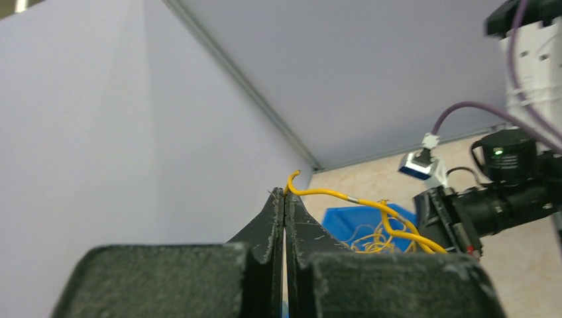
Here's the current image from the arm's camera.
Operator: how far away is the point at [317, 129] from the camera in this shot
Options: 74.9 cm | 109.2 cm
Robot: 109.2 cm
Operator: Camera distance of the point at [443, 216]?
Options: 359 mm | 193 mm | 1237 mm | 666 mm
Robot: 359 mm
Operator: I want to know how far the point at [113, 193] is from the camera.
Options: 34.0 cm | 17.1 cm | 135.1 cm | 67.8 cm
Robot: 67.8 cm
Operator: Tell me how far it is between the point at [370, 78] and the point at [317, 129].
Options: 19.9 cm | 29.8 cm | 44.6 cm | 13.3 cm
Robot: 29.8 cm
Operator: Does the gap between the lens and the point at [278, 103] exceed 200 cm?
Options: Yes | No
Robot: No
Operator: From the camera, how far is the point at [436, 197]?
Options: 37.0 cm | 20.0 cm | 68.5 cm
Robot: 37.0 cm
